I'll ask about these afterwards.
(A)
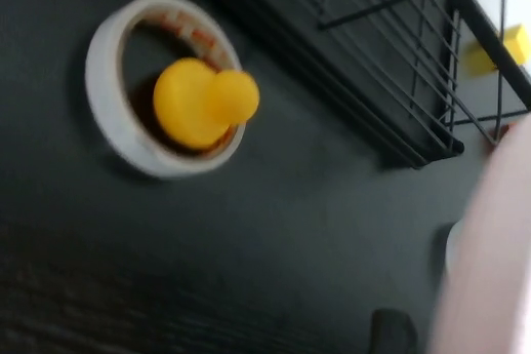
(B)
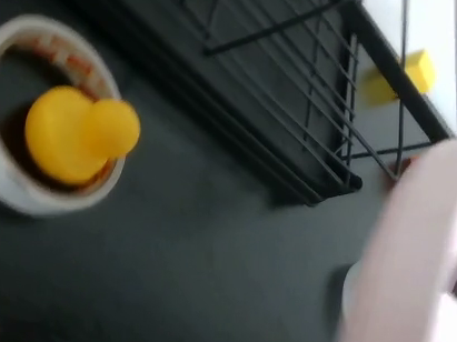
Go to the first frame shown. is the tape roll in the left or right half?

left

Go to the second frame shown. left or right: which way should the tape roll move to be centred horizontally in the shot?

right

